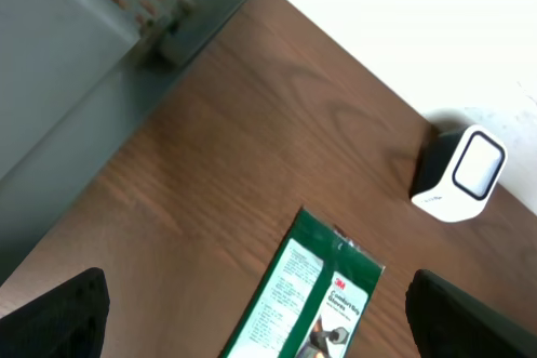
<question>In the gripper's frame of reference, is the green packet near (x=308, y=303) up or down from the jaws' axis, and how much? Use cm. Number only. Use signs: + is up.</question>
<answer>-24.9</answer>
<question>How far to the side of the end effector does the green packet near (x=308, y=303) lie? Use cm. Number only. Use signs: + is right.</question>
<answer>5.6</answer>
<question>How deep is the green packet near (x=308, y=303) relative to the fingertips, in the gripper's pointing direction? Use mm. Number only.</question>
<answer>221</answer>
